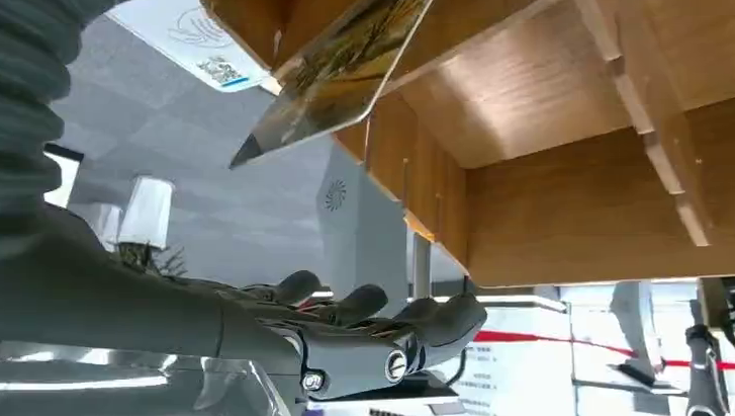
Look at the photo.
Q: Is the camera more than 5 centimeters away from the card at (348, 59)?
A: Yes
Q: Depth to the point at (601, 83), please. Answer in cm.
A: Estimated at 16.8 centimeters.
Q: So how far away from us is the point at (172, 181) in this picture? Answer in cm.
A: Roughly 299.9 centimeters.
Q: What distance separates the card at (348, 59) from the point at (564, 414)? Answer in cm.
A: They're about 564.4 centimeters apart.
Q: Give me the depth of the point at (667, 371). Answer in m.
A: Roughly 3.036 meters.
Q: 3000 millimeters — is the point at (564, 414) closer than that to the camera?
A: No
